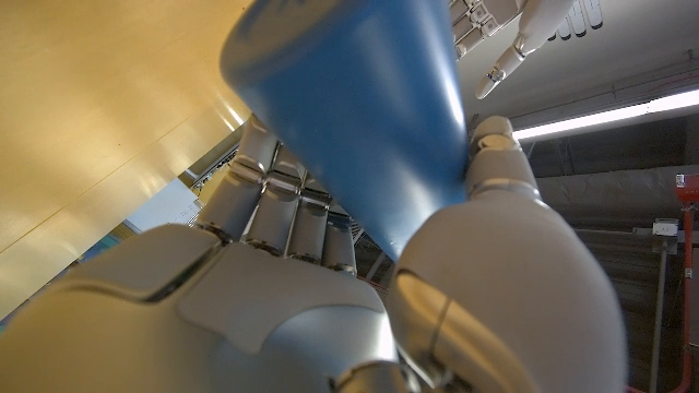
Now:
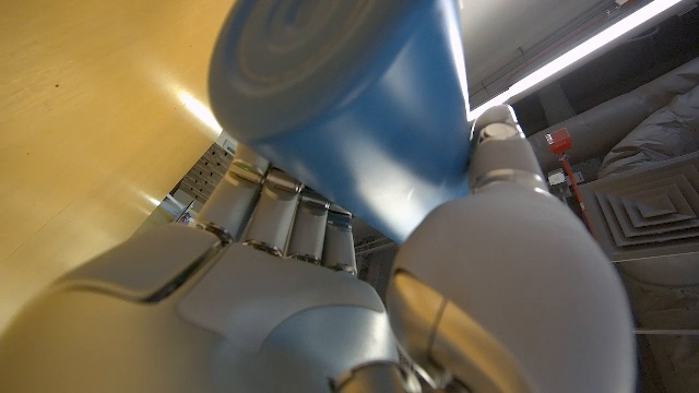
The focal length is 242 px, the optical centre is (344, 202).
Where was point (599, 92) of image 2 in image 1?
out of view
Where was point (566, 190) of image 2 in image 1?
[671, 246]
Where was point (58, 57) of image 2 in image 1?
out of view
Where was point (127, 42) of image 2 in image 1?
out of view
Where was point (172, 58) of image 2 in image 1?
out of view
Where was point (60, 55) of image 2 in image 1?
out of view
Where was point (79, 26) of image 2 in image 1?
out of view
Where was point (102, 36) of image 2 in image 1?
out of view
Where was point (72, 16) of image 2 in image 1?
out of view
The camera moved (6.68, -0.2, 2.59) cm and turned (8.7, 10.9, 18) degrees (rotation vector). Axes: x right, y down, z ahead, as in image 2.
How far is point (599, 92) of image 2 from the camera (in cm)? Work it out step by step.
In image 1: out of view, so can't triangulate
Depth ≈ 327.9 cm
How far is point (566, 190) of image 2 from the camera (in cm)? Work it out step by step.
In image 1: (671, 246)
Lens distortion: small
Without the rotation = (671, 246) rotated by (-8.7, -10.9, -18) degrees = (572, 193)
Parallax in x = 572 − 566 = 6 px, too small to triangulate
Depth ≈ 220.4 cm
